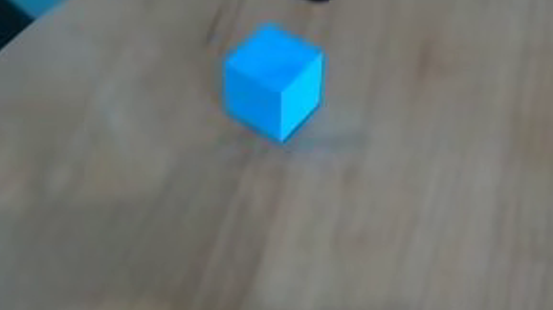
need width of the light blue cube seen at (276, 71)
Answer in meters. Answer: 0.043
